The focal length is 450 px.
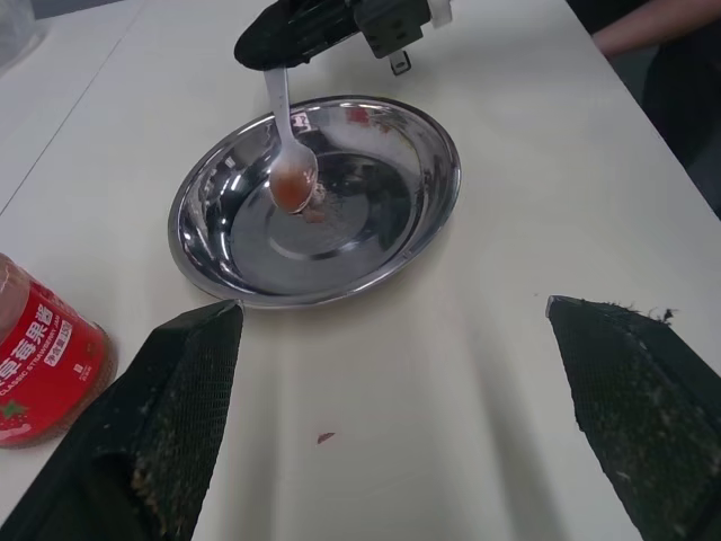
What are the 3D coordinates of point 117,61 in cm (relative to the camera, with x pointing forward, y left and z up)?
(40.9, 22.7, 19.9)

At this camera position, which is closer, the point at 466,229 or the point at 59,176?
the point at 466,229

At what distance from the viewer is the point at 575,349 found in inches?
3.58

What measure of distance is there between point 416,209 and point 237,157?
0.101m

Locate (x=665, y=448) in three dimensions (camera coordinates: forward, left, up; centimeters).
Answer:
(6.4, -4.4, -2.5)

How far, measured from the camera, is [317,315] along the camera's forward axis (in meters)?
0.192

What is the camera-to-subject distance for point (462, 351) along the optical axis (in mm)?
169

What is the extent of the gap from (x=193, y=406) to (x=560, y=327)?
0.255ft

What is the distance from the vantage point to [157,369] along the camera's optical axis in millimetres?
66

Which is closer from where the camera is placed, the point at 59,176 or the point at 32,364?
the point at 32,364

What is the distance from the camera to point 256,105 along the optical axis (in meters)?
0.303

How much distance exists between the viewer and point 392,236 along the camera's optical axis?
0.667 ft

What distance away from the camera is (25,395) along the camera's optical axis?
0.151 meters

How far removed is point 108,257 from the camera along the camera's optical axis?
0.241 metres

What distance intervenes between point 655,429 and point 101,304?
0.232 meters

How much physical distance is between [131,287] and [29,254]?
0.276 ft

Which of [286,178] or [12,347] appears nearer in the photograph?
[12,347]
